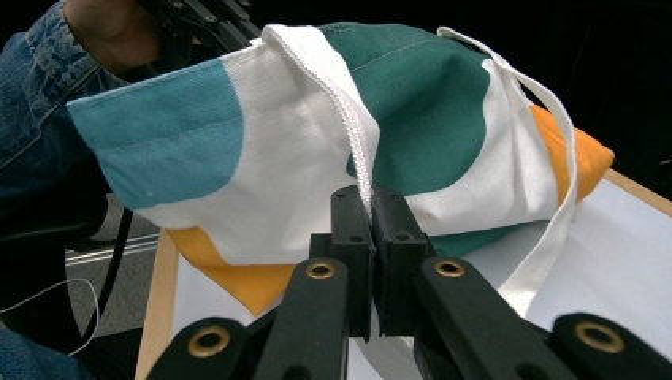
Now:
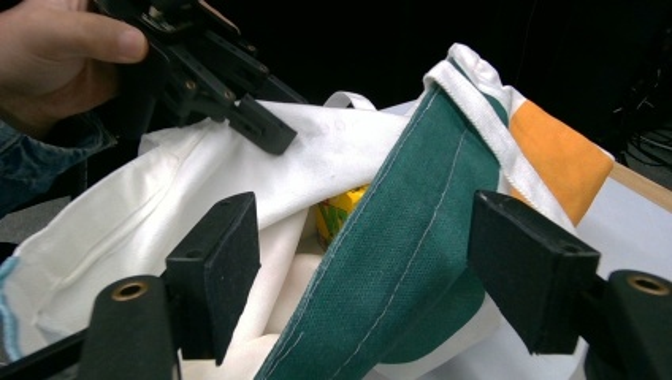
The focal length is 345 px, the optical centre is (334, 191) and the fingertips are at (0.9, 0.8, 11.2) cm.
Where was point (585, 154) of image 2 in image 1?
[587, 143]
